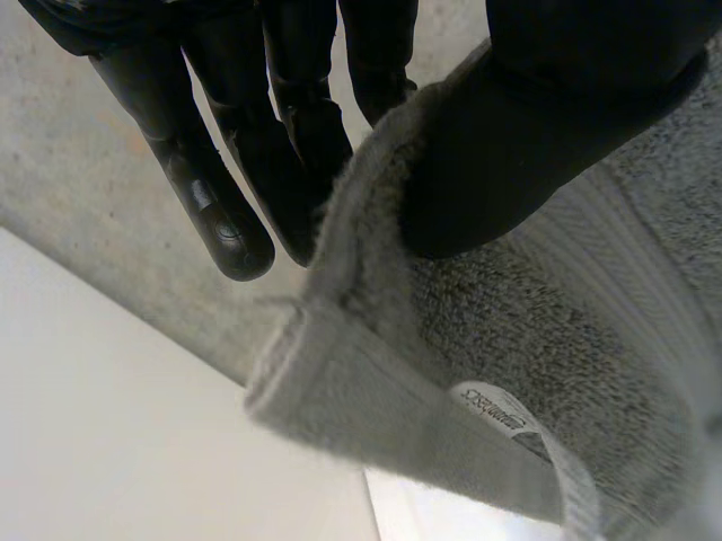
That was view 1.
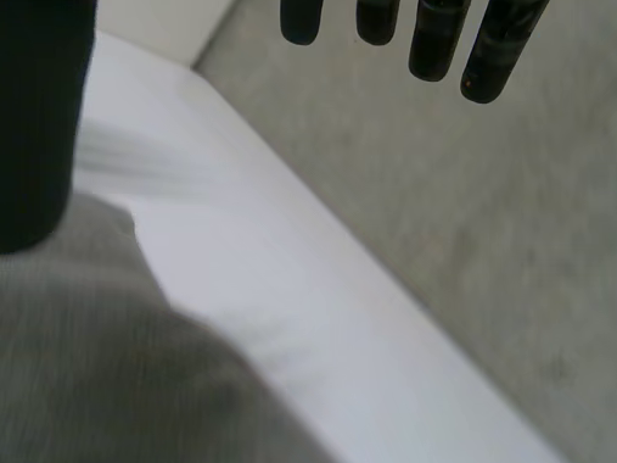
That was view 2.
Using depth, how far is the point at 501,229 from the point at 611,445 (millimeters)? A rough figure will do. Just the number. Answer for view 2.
267
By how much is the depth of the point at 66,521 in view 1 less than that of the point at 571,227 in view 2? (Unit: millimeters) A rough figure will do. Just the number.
173
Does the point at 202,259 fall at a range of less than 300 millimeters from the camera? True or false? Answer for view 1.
False.
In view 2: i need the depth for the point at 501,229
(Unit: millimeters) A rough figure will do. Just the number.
630
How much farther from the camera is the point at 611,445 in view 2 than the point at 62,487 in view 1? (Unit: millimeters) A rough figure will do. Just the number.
122
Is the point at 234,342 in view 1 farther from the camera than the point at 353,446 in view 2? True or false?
True.
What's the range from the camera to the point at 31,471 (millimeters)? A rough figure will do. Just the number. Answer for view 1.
434
